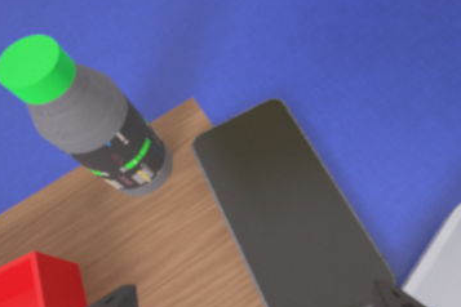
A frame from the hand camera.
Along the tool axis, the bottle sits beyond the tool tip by 6.1 centimetres.
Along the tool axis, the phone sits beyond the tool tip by 9.7 centimetres.
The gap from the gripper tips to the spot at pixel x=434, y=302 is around 12.5 centimetres.
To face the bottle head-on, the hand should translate 8.7 centimetres to the left and 6.3 centimetres up.
